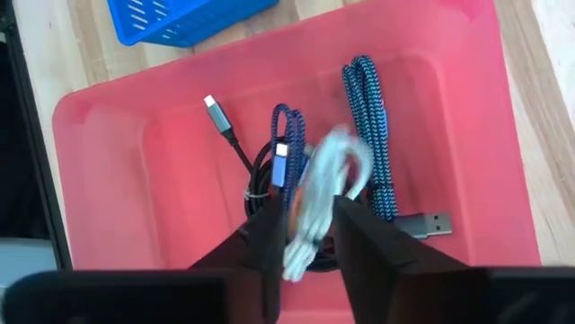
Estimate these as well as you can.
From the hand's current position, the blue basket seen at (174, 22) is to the left.
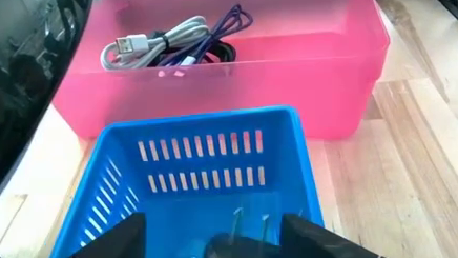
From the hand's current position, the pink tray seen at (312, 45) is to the right.
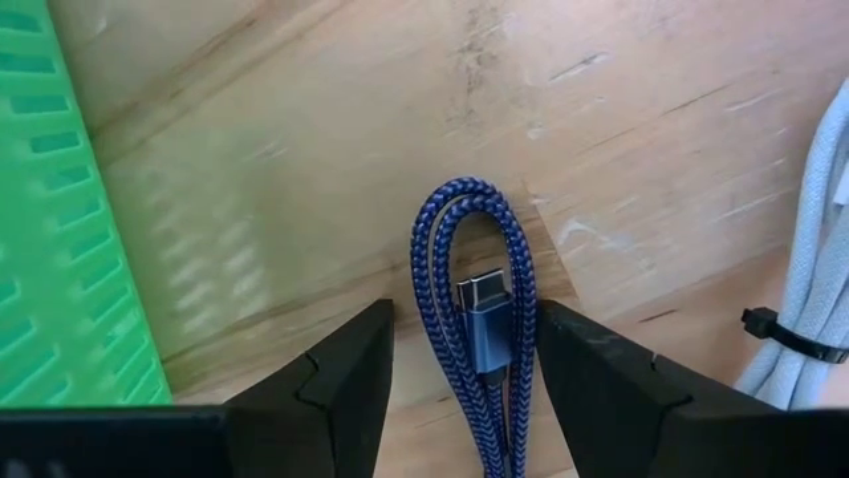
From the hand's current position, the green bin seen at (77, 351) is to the left.
